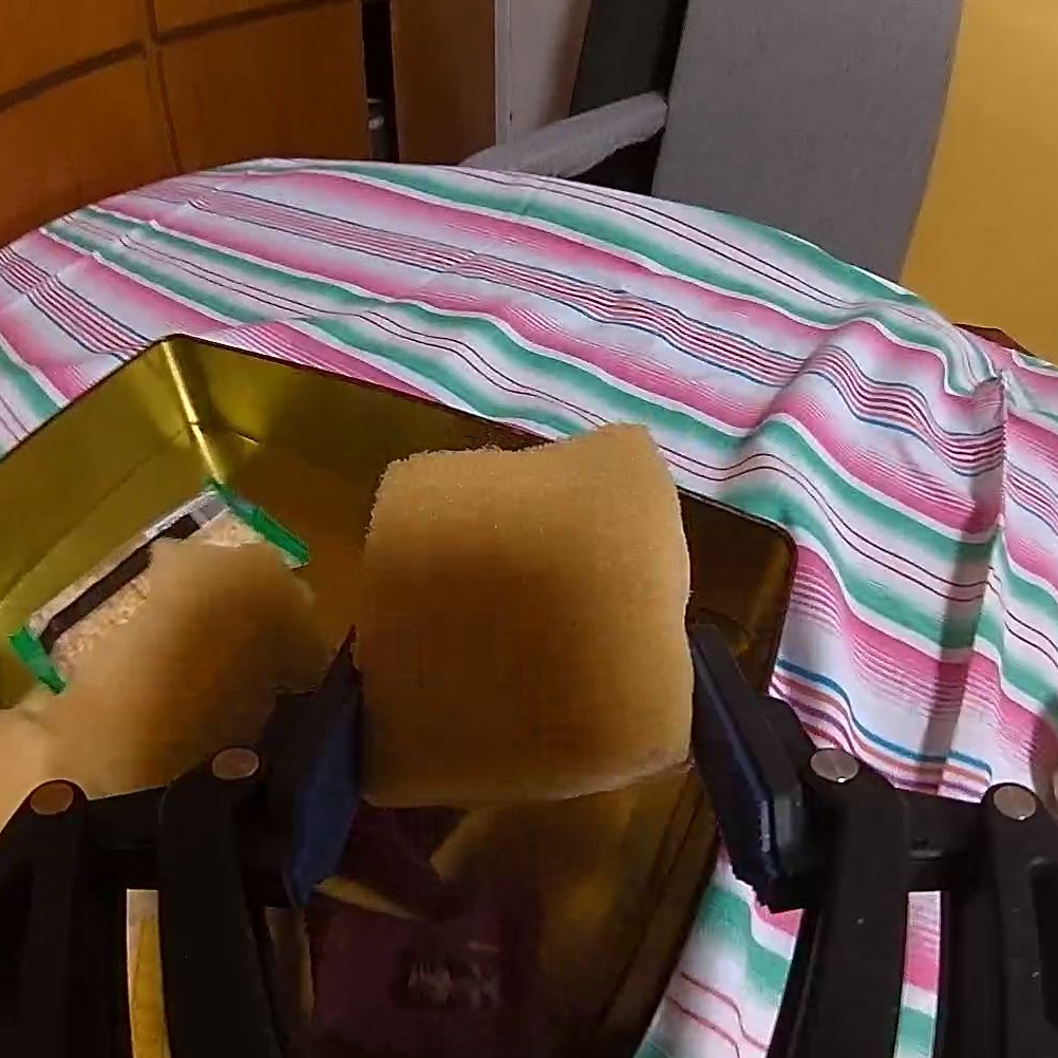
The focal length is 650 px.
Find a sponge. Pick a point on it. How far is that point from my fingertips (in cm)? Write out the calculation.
Where the fingertips would meet: at (536, 643), depth ≈ 12.9 cm
Sponge: at (520, 648), depth ≈ 9.4 cm
Ahead = object depth - fingertip depth = 9.4 - 12.9 = -3.5 cm
Right of the fingertips ≈ -0.3 cm
Down from the fingertips ≈ -0.9 cm
Distance = sqrt(ahead^2 + right^2 + down^2) = sqrt((-3.5)^2 + (-0.3)^2 + (-0.9)^2) = 3.6 cm
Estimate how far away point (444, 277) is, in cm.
37.9
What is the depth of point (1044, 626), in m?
0.20
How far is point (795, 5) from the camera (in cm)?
64.8
